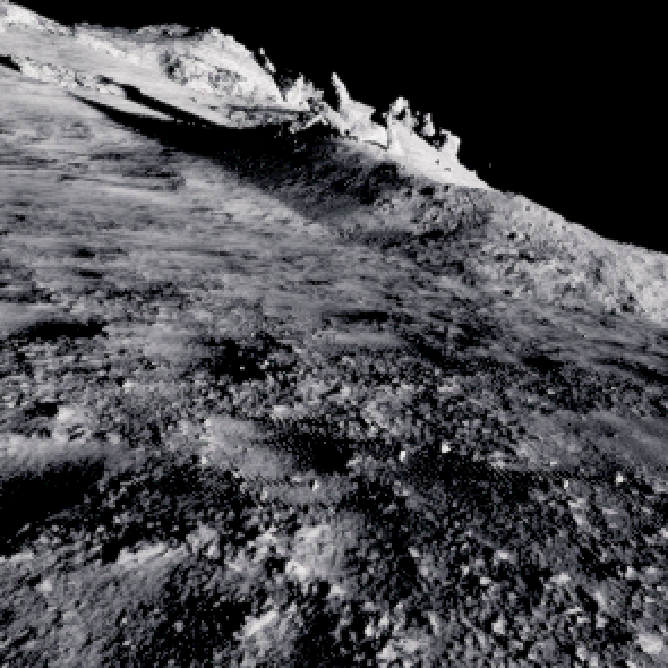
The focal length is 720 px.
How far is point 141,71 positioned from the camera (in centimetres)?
4623

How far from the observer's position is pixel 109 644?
64.2 inches

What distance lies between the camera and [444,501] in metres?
2.81

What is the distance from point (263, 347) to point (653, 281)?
19412 millimetres

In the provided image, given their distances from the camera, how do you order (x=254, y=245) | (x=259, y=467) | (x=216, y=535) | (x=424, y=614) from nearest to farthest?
1. (x=424, y=614)
2. (x=216, y=535)
3. (x=259, y=467)
4. (x=254, y=245)

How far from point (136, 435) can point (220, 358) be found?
1539 millimetres

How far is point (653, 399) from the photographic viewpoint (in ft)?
17.5

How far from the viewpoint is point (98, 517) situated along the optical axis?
2182mm

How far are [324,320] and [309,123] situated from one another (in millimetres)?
25499

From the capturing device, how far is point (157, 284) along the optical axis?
6729mm

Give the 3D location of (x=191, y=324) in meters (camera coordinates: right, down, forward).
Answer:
(-1.00, -0.07, 5.22)

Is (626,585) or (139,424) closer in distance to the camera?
(626,585)

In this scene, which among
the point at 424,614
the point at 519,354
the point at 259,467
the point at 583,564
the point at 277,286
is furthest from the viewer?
the point at 277,286

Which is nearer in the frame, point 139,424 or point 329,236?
point 139,424

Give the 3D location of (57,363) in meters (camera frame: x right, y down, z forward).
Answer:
(-1.34, 0.14, 3.63)

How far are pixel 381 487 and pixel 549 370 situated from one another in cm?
365

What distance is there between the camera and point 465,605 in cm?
203

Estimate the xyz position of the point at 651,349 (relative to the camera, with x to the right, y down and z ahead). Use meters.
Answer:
(4.42, 0.21, 9.86)

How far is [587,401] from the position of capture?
4.98 m

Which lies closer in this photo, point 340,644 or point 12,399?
point 340,644

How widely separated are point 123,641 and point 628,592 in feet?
4.89

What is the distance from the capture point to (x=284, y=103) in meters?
52.3

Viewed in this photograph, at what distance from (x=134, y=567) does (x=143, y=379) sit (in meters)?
1.80
